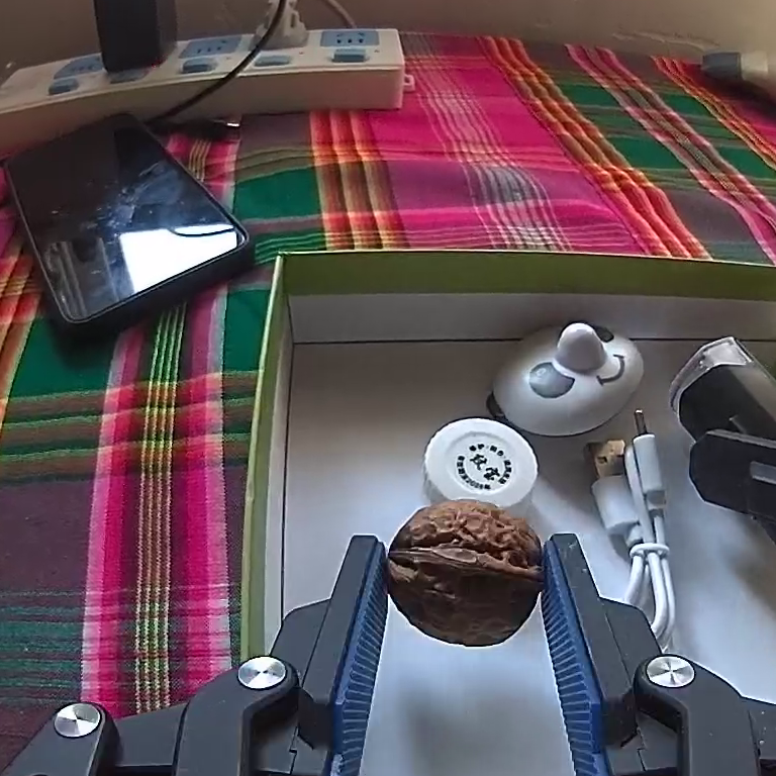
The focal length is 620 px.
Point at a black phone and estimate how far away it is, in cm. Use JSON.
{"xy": [122, 229], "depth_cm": 20.5}
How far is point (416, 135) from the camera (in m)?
0.289
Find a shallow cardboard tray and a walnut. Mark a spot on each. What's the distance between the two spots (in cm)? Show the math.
Shallow cardboard tray: at (381, 349), depth ≈ 18.8 cm
Walnut: at (465, 563), depth ≈ 10.8 cm
Offset in the image plane ≈ 5.1 cm
Depth offset = 18.8 - 10.8 = 8.0 cm
Distance = sqrt(offset in the image plane^2 + depth offset^2) = sqrt(5.1^2 + 8.0^2) = 9.5 cm
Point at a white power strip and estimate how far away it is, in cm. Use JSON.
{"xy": [348, 66], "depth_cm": 28.7}
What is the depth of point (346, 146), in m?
0.272
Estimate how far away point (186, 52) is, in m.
0.294
